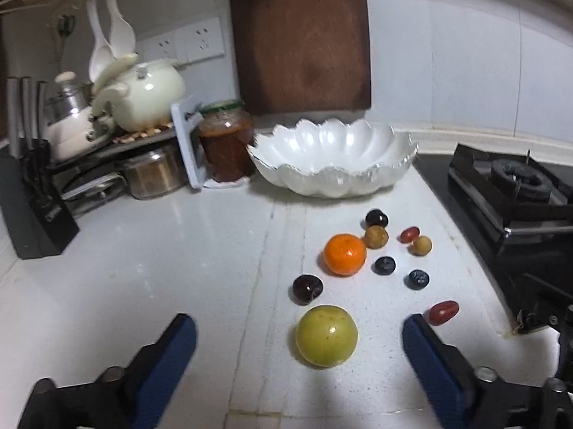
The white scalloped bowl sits 0.54 m from the camera.
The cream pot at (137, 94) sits 0.39 m from the camera.
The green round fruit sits 0.19 m from the camera.
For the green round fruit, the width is 0.05 m.
